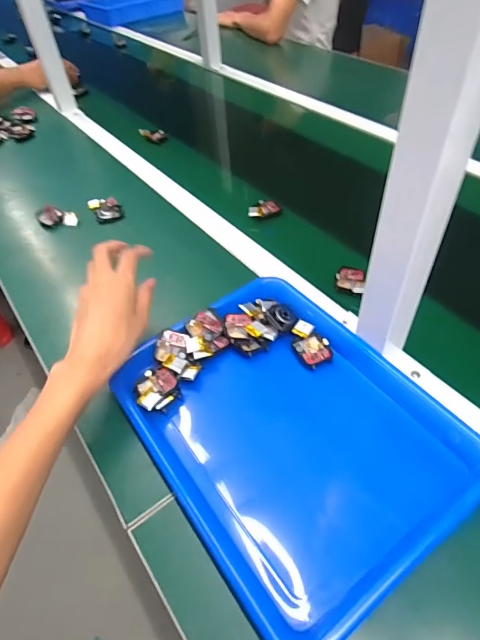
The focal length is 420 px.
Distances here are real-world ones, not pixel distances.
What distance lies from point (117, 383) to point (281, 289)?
8.98 inches

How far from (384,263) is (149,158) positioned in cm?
65.6

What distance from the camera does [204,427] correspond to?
0.458 meters

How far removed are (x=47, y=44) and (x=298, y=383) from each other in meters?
1.001

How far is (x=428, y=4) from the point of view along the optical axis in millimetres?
249

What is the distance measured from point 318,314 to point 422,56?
281mm

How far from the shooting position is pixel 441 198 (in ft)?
1.056

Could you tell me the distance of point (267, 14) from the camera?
129.3 cm

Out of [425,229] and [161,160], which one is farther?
[161,160]

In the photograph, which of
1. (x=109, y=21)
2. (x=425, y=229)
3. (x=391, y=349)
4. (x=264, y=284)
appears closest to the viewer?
(x=425, y=229)

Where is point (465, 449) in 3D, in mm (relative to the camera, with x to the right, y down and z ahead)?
(208, 120, 385)

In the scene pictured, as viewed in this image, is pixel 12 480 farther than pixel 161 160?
No

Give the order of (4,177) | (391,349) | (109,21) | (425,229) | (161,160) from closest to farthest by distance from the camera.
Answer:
(425,229) → (391,349) → (161,160) → (4,177) → (109,21)

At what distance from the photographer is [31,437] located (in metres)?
0.367

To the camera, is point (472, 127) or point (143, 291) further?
point (143, 291)

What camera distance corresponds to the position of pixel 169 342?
0.484 m

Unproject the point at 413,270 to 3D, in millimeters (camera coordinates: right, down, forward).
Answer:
(154, -44, 371)

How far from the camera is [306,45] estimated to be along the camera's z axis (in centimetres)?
138.7

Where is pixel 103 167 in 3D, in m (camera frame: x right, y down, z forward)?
(-0.297, -0.332, 0.905)

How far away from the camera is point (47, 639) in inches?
23.43

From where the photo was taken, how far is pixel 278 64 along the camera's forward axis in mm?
1424

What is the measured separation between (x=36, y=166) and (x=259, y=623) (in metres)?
1.025

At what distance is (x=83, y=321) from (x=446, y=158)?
0.359 metres
